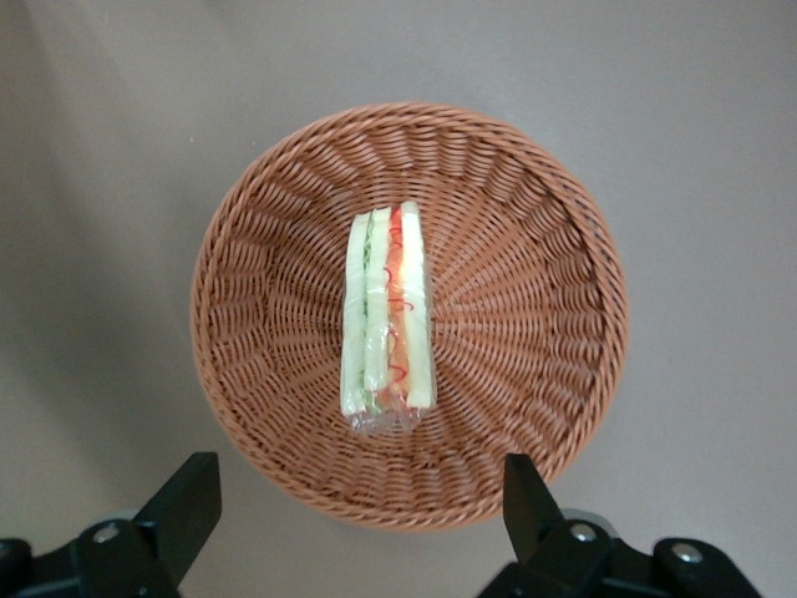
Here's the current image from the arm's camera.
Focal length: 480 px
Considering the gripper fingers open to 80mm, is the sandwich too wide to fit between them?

nope

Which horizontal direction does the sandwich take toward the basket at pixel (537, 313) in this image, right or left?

right

